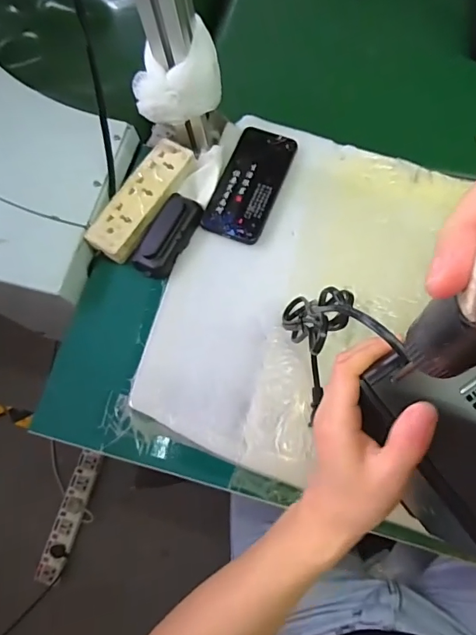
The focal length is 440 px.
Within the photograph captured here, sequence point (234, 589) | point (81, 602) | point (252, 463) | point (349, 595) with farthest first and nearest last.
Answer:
point (81, 602), point (349, 595), point (252, 463), point (234, 589)

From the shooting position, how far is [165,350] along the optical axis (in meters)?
0.516

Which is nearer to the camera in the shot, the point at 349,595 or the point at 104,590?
the point at 349,595

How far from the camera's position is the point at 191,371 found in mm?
510

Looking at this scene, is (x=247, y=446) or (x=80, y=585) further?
(x=80, y=585)

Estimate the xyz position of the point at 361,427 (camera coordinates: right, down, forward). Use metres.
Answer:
(0.084, 0.074, 0.297)

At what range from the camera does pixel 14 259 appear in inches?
21.15

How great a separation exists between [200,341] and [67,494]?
36.36 inches

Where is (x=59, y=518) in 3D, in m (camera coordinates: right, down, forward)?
(-0.478, 0.540, 1.192)

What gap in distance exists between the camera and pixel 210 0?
0.815m

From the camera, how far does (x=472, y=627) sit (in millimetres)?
489

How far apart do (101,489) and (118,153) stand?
3.088 ft

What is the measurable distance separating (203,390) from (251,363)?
0.203 ft

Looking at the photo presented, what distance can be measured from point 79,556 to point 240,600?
102.2 cm

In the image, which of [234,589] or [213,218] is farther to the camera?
[213,218]

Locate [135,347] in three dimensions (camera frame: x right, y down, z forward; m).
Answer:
(-0.122, 0.036, 0.532)

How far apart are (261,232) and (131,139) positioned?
0.227m

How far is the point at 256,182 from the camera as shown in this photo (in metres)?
0.559

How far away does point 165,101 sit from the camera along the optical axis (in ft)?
1.591

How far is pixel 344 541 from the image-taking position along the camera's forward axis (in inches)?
11.83

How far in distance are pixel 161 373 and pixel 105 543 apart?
877 millimetres

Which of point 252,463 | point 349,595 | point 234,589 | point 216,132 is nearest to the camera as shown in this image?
point 234,589

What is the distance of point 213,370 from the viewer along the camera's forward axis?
51.0 cm
